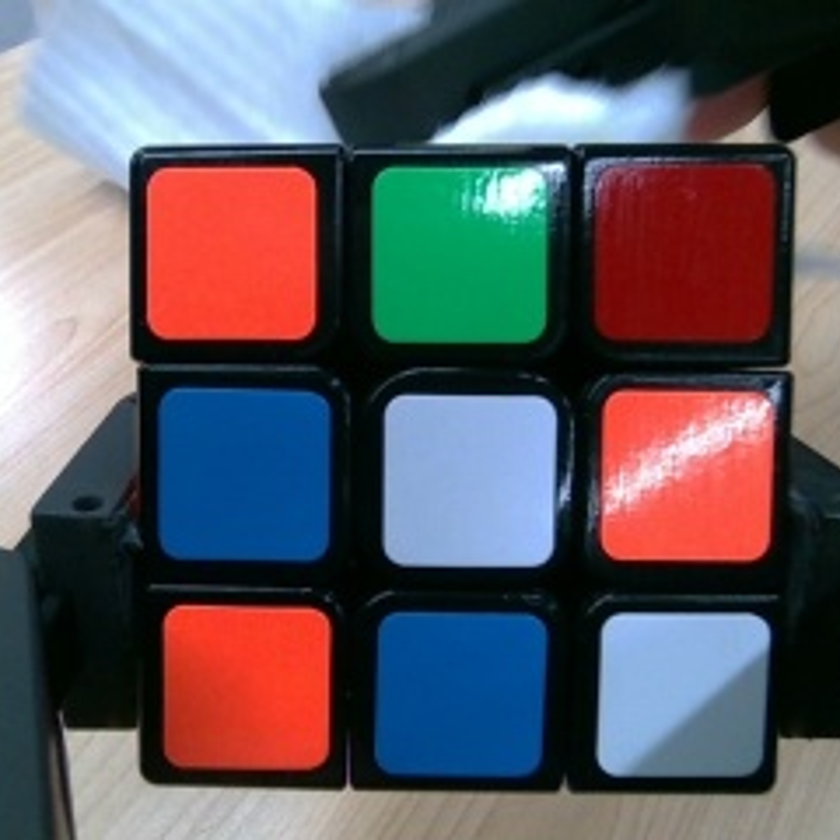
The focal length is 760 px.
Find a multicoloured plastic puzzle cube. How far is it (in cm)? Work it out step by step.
Position in the image: (463, 334)
Endpoints: (141, 469), (785, 469)
Size in the image = 785 - 141 = 644 px
Real size ~ 6.1 cm
Distance = focal length * real size / size in the image = 760 * 6.1 / 644 = 7.2 cm
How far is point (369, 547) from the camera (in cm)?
7.4
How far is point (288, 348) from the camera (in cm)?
7.2
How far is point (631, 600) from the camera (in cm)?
7.2
